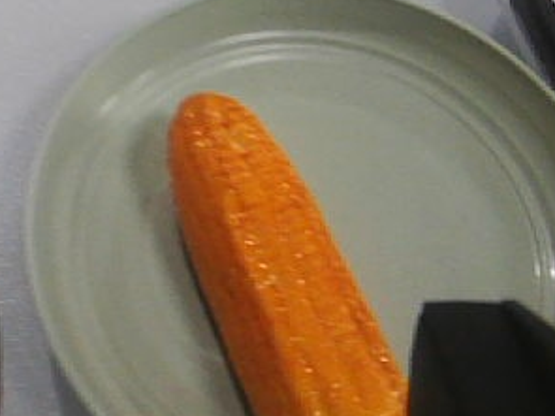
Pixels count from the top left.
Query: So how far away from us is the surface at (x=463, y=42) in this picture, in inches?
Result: 13.6
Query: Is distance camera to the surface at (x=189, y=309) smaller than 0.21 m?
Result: No.
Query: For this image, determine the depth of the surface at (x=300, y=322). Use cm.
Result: 26.6
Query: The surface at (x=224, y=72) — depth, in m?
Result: 0.344
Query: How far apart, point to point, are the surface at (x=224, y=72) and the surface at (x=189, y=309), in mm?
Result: 94
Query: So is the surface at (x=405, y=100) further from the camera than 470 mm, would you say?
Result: No.
